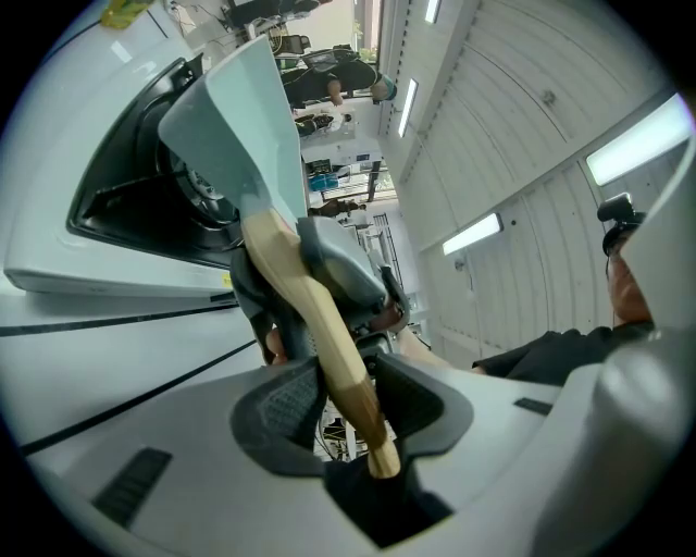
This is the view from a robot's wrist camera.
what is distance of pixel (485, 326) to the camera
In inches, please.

81.2 inches

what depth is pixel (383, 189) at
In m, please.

3.818 metres

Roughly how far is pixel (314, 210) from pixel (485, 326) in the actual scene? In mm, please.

3494 millimetres

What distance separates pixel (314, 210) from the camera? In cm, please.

285.6 centimetres

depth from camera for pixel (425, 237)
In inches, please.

135.3 inches

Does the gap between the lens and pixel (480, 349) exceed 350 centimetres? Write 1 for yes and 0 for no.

0

